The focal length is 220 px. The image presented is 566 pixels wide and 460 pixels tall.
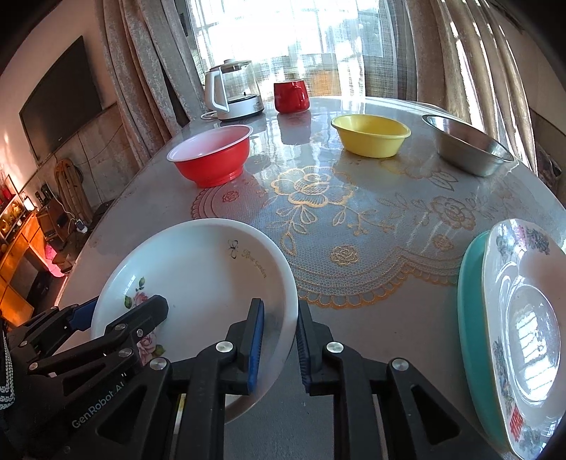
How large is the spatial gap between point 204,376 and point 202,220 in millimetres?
126

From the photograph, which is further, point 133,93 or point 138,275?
point 133,93

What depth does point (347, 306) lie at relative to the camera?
12.7cm

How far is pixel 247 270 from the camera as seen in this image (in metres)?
0.14

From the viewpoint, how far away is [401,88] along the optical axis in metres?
0.71

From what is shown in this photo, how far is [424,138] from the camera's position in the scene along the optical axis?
0.30 m

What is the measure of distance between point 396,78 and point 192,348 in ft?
3.91

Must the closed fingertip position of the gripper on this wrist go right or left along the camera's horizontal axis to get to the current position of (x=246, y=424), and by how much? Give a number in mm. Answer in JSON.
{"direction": "left", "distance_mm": 19}

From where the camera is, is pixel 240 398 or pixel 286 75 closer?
pixel 240 398

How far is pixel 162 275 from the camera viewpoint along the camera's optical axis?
6.08 inches

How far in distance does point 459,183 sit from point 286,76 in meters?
0.92

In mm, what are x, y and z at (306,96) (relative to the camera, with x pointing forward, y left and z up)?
(433, -67, 364)

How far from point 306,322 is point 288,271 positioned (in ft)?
0.11

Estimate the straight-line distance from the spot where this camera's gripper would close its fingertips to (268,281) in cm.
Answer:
1.7

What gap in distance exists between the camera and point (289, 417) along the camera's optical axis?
87 millimetres

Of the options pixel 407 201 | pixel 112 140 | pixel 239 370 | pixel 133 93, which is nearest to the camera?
pixel 239 370

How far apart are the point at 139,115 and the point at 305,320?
116.9 cm

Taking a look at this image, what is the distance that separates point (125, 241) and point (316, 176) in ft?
0.78

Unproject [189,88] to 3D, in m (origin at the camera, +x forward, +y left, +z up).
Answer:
(0.695, 0.389, 0.682)

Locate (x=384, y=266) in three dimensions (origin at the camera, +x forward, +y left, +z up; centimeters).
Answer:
(14.3, -7.6, -1.4)

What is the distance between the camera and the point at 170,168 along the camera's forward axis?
33.5cm

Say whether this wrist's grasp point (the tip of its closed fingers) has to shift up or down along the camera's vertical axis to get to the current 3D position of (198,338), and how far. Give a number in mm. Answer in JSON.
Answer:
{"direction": "down", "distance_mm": 21}

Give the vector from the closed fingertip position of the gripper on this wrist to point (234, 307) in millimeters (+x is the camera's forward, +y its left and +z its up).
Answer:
(4, 30, -2)

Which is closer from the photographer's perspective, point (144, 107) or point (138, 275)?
point (138, 275)

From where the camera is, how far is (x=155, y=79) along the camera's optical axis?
22.79 inches

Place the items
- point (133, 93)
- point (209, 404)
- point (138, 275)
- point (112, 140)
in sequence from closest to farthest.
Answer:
point (209, 404), point (138, 275), point (133, 93), point (112, 140)

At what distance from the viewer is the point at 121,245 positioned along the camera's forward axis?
21.0 cm
